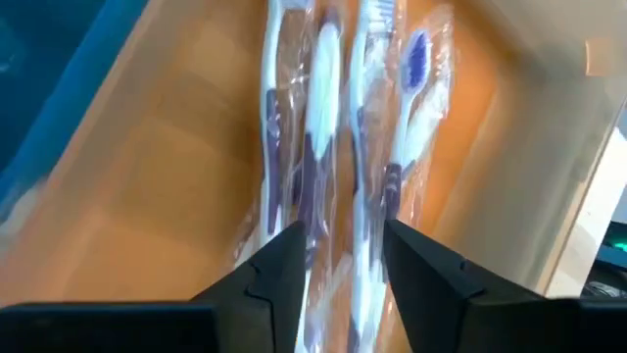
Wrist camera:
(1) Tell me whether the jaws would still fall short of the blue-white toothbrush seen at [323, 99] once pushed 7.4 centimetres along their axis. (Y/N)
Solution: N.
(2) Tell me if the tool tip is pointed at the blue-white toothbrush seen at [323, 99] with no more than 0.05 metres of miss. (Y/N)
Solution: Y.
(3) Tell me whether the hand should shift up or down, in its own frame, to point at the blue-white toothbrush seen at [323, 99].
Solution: Up.
